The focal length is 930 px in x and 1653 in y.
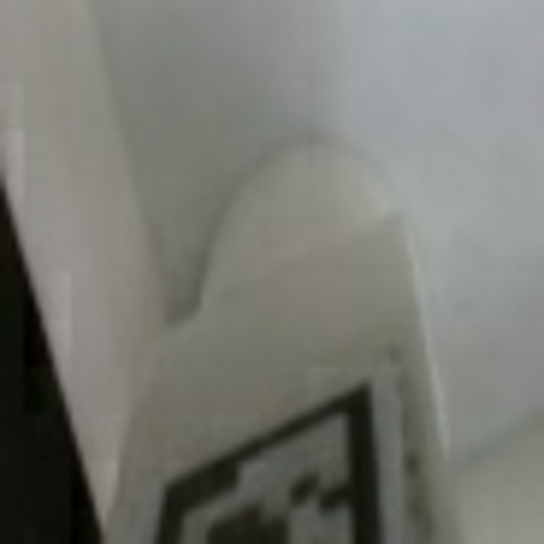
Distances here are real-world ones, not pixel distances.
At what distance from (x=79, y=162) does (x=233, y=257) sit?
22 millimetres

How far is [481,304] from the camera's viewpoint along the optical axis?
0.457ft

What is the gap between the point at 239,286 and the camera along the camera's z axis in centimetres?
11.8

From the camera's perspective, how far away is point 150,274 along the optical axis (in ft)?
0.44

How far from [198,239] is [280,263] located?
1.03 inches

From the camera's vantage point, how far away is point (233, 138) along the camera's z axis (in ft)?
0.45

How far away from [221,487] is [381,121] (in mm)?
58

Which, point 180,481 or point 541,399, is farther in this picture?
point 541,399

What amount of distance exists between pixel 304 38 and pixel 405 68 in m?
0.01

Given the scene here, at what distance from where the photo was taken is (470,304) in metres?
0.14

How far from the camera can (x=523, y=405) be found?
14.2cm

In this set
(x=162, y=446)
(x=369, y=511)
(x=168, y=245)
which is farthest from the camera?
(x=168, y=245)

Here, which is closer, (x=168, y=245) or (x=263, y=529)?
(x=263, y=529)

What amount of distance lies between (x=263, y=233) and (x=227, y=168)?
0.050 feet

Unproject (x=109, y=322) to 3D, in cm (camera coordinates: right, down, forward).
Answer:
(-1.9, 0.3, 11.5)

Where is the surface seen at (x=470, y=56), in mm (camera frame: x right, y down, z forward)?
(28, -18, 133)

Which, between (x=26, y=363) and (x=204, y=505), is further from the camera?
(x=26, y=363)

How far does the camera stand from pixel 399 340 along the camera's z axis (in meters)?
0.09

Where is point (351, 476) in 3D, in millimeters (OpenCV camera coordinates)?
(7, 10, 79)

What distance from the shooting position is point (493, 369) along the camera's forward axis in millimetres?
141

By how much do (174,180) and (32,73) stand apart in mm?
32

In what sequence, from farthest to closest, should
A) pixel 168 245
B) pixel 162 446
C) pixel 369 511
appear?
pixel 168 245 > pixel 162 446 > pixel 369 511

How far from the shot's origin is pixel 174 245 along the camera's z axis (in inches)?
5.47
